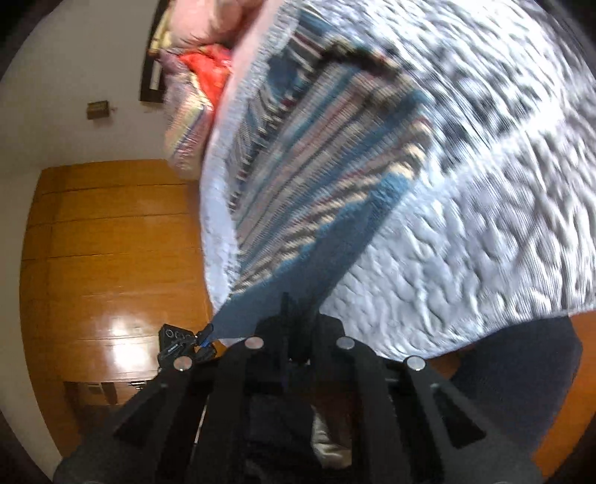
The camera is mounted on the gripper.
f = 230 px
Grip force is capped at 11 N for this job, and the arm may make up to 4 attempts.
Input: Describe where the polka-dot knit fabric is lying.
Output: On the bed, but it's striped, not polka-dot.
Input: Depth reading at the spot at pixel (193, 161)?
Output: ~39.3 inches
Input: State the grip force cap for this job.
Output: 11 N
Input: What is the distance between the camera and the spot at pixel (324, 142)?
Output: ~10.6 inches
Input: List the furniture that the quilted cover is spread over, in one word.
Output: Bed
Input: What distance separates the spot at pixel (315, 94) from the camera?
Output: ~10.9 inches
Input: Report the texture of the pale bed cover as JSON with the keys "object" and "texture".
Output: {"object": "bed cover", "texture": "quilted"}
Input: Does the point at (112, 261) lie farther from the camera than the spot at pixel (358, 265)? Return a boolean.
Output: True
